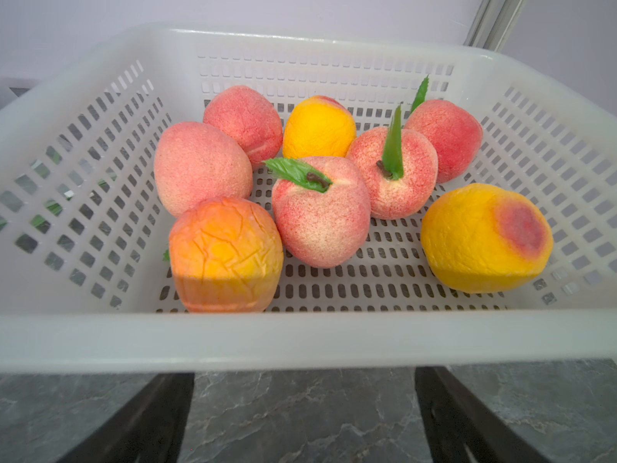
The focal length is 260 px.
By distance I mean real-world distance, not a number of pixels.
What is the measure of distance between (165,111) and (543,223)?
294mm

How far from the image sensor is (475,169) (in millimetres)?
259

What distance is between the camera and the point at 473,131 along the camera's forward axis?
0.738 feet

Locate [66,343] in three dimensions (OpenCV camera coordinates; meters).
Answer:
(-0.063, 0.027, 0.066)

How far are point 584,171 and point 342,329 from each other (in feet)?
0.713

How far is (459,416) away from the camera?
0.239 feet

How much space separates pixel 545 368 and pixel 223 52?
0.342m

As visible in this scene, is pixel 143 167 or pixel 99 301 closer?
pixel 99 301

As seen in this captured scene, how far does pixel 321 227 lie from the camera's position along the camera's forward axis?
15.4 cm

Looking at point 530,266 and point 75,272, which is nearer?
point 75,272

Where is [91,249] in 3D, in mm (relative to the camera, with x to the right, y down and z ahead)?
(-120, 9, 140)

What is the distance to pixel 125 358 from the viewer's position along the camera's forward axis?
0.065 m

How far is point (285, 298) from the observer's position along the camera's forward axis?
18.3 cm

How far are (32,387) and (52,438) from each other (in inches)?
1.24

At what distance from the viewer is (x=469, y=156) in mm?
228

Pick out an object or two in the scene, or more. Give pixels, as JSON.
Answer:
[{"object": "white slotted basket", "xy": [290, 341]}]

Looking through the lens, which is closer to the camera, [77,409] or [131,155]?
[77,409]

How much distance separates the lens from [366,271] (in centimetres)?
20.2
